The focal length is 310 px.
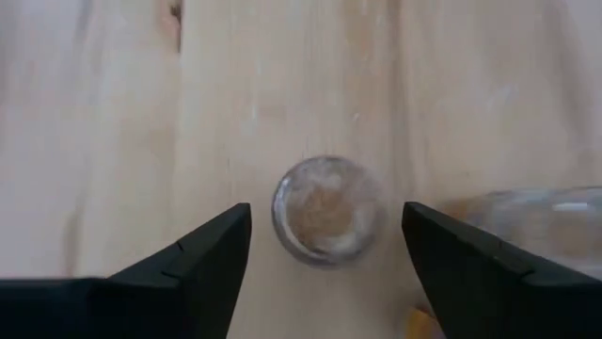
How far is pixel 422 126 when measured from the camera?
171mm

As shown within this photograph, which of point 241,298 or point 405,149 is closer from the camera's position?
point 241,298

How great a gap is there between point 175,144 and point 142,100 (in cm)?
3.1

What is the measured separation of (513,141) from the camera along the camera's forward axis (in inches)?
6.80

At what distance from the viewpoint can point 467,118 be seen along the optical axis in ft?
0.571

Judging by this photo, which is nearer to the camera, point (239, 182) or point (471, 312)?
point (471, 312)

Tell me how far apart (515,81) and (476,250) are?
0.158 meters

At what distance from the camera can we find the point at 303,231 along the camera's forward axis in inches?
6.08

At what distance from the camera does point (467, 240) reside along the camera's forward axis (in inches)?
2.96

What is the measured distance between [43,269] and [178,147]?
85mm

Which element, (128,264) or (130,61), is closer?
(128,264)

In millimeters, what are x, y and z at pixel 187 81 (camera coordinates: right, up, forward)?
(-62, 49, 169)

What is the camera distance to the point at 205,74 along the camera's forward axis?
0.170m

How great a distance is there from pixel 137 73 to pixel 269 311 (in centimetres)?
14.4

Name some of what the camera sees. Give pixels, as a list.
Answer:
- small clear jar (327, 209)

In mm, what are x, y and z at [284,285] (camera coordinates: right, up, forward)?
(-8, -57, 150)

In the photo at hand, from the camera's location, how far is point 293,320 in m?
0.147

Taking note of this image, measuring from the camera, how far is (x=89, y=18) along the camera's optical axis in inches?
6.81
